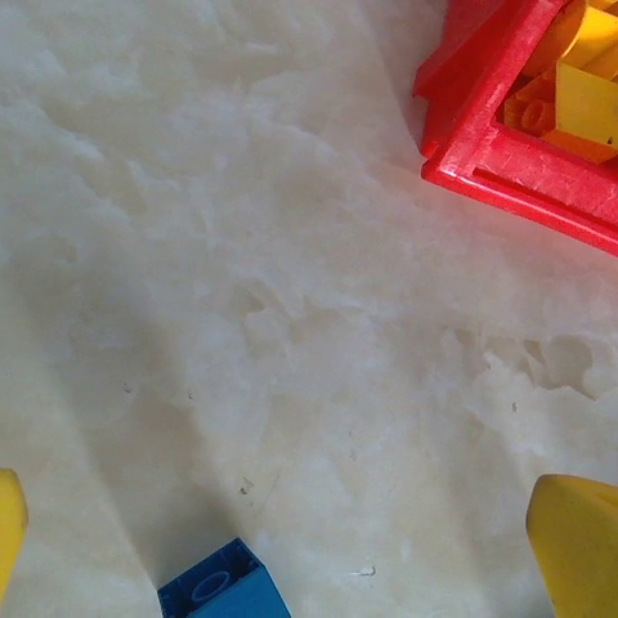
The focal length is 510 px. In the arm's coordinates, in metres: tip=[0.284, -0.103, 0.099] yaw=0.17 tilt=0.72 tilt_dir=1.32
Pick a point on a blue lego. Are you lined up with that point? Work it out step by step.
Blue lego: at (231, 585)
Where the gripper would land if lowered straight down: (189, 457)
Offset right in the picture ≈ 0.008 m
Offset up in the picture ≈ -0.034 m
Picture right, in the arm's axes = (cos(yaw), sin(yaw)) = (cos(0.17), sin(0.17)) = (0.986, 0.169)
Picture up, in the arm's axes = (-sin(yaw), cos(yaw)) = (-0.169, 0.986)
Move = offset right × picture right + offset up × picture up = 0.008 × (0.986, 0.169) + (-0.034) × (-0.169, 0.986) = (0.014, -0.032) m
Goal = tip + move = (0.284, -0.103) + (0.014, -0.032) = (0.298, -0.135) m
Distance to move = √(0.014² + (-0.032)²) = 0.035 m
Lined up (within 0.02 m)? 0.035 ≥ 0.02, so no
